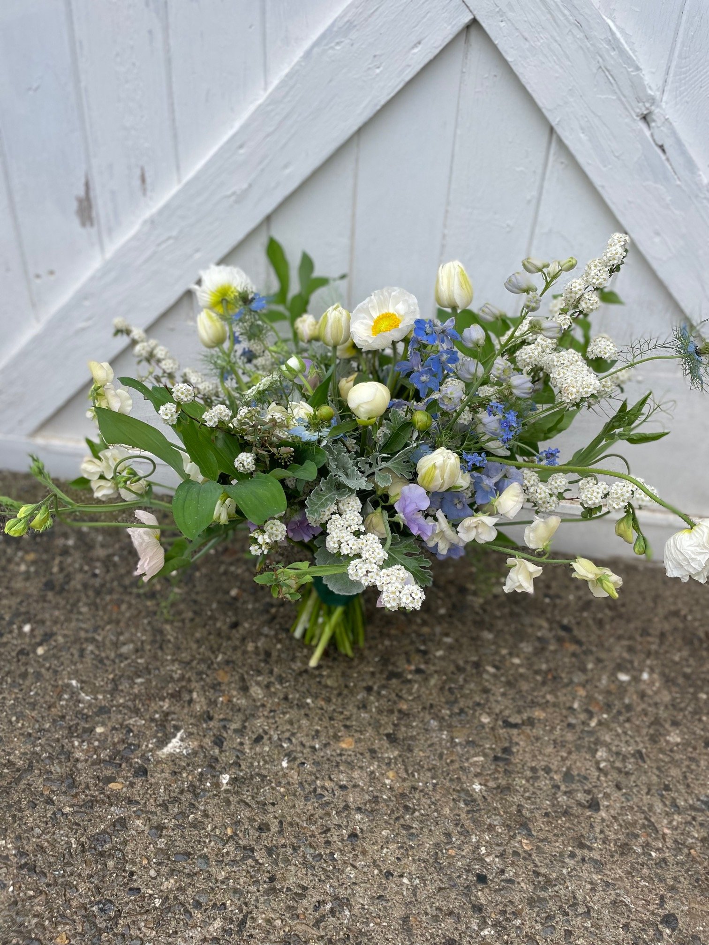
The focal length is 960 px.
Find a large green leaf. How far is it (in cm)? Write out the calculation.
Position in the image: (139, 438)
Endpoints: (96, 413), (184, 464)
Size in pixels = √((184 - 96)² + (464 - 413)²) = 102 px
True size ≈ 9.4 cm
Depth = focal length · true size / size in pixels = 960 · 9.4 / 102 = 88.5 cm
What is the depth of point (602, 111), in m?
1.094
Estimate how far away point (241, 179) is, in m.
1.188
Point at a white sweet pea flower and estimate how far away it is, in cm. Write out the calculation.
Position in the image: (147, 545)
Endpoints: (141, 508), (148, 580)
Size in pixels = √((148 - 141)² + (580 - 508)²) = 72 px
True size ≈ 6.9 cm
Depth = focal length · true size / size in pixels = 960 · 6.9 / 72 = 92.0 cm
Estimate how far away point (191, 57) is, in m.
1.147
